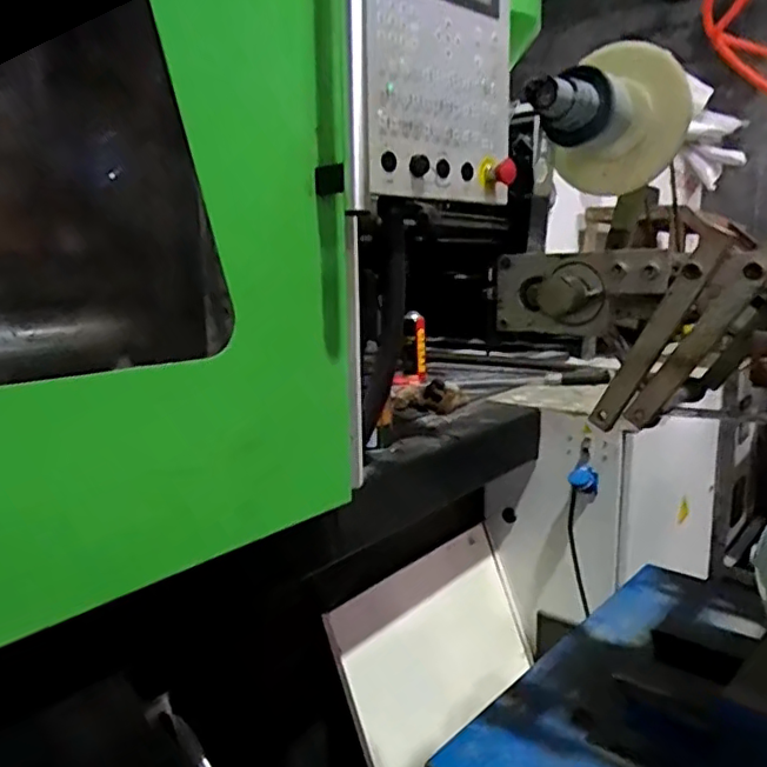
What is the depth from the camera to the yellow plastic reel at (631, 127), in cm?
64.4
